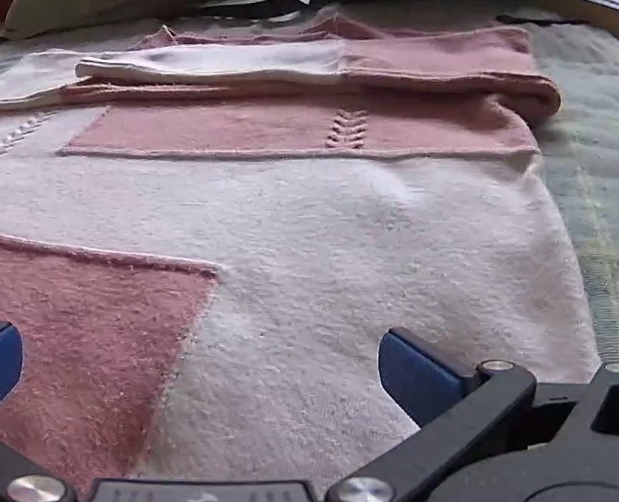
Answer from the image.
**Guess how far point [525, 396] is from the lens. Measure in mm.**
around 89 mm

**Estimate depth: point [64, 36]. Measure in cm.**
around 66.9 cm

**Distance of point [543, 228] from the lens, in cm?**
around 22.2 cm

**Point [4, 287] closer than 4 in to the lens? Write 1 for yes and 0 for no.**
0

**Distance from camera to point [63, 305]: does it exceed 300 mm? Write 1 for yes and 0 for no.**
0

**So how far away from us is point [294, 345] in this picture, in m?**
around 0.186 m

